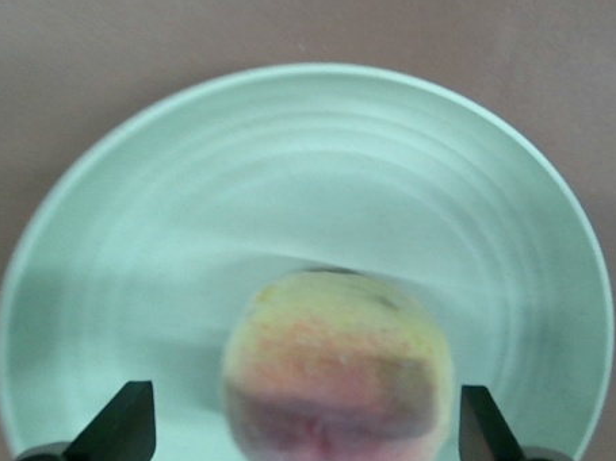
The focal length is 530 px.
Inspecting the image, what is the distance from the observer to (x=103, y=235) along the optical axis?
0.193 meters

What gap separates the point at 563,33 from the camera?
191 millimetres

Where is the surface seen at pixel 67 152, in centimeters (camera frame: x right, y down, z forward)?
(-8.8, -2.9, 19.7)

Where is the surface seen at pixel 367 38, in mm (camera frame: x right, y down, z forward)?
(22, -71, 190)

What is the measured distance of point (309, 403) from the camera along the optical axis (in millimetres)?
173

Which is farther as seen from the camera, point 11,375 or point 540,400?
point 540,400

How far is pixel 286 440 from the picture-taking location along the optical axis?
0.577 ft

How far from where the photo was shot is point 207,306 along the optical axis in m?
0.210

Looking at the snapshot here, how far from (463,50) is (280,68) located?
0.240 ft

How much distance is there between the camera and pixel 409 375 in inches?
6.93

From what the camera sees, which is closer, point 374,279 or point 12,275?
point 12,275

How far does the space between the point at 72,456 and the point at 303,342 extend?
77 mm

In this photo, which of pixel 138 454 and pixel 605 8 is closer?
pixel 138 454

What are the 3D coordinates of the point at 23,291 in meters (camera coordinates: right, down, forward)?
(-0.098, 0.021, 0.189)

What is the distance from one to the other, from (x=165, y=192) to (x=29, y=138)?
5.4 centimetres

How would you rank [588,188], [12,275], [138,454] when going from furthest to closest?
[588,188] > [12,275] > [138,454]

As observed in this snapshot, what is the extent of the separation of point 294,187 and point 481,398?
10.1 centimetres

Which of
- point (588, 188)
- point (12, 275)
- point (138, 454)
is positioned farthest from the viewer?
point (588, 188)

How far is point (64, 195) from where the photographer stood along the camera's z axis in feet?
0.580

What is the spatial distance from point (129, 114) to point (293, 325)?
0.097 metres

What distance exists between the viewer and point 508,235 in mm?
202

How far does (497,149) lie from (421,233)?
0.044 m

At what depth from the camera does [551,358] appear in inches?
8.33
